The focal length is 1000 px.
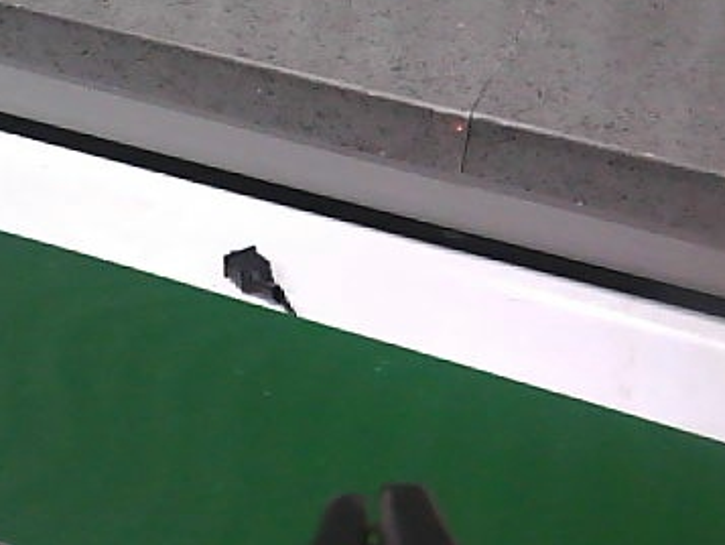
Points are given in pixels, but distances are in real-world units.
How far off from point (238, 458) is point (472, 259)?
0.871 feet

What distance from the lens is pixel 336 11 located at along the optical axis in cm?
63.0

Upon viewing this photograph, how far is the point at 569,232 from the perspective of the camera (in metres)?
0.58

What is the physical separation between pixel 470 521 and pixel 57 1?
420mm

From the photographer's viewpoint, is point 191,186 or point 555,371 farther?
point 191,186

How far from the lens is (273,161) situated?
0.62 metres

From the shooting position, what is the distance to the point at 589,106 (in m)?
0.56

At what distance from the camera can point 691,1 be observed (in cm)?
69.3

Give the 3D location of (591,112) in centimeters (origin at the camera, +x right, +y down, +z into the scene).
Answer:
(12.6, -8.8, 55.3)

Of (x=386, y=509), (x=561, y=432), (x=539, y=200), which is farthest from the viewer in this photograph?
(x=539, y=200)

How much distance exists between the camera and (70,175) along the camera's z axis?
634 millimetres

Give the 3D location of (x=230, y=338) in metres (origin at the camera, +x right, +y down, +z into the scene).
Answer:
(-0.056, 0.028, 0.420)

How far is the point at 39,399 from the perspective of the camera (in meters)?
0.39

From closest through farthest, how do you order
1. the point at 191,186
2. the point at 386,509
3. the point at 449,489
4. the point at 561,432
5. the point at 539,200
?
the point at 386,509
the point at 449,489
the point at 561,432
the point at 539,200
the point at 191,186

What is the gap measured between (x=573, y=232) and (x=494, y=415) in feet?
0.69

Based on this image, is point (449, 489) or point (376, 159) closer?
point (449, 489)

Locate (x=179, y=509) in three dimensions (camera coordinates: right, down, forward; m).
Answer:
(-0.064, 0.083, 0.351)

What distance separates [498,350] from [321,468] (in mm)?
191

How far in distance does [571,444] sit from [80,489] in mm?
185

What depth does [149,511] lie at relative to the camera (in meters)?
0.35

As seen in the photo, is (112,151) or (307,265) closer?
(307,265)

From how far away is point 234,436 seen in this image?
379mm

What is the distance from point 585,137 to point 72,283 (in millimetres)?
274
